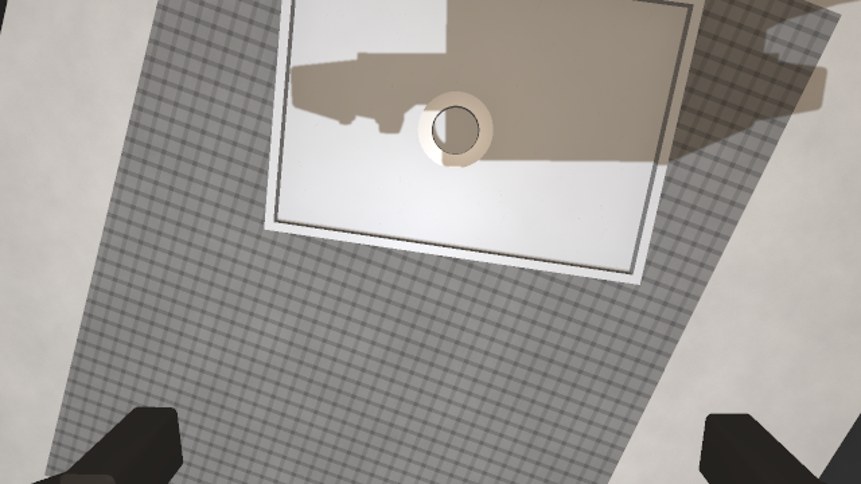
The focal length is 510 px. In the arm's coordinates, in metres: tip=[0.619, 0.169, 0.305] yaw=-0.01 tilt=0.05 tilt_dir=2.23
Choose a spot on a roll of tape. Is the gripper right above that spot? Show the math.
Roll of tape: pixel (448, 102)
Spot straight below the gripper: (451, 220)
Gap right in the image ~ -0.003 m
Gap up in the image ~ 0.082 m
Image right, in the arm's axes = (cos(yaw), sin(yaw)) = (cos(-0.01), sin(-0.01)) = (1.000, -0.010)
Image up, in the arm's axes = (-sin(yaw), cos(yaw)) = (0.010, 1.000)
Move = gap right * image right + gap up * image up = -0.003 * (1.000, -0.010) + 0.082 * (0.010, 1.000) = (-0.002, 0.082) m
New position = tip + move = (0.619, 0.169) + (-0.002, 0.082) = (0.617, 0.251) m
Distance to move = sqrt((-0.002)**2 + 0.082**2) = 0.082 m
Lined up (within 0.02 m)? 0.082 >= 0.02, so no
